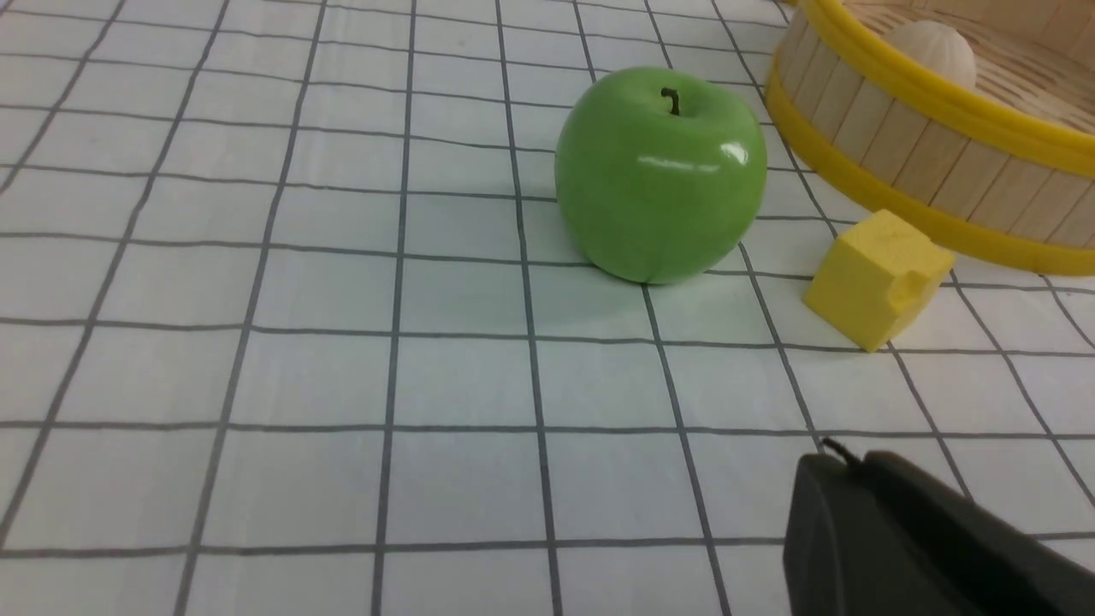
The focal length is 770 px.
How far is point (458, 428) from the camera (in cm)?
24.3
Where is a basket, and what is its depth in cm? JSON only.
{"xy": [971, 161], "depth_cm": 33.0}
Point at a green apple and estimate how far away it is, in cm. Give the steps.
Position in the image: (659, 152)
Endpoints: (627, 279), (688, 75)
Size in pixels = sqrt((688 - 627)^2 + (279 - 75)^2) = 213 px
True size ≈ 7.7 cm
Distance from the camera = focal length * true size / size in pixels = 770 * 7.7 / 213 = 27.8 cm
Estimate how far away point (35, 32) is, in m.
0.352
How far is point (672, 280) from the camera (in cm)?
29.6
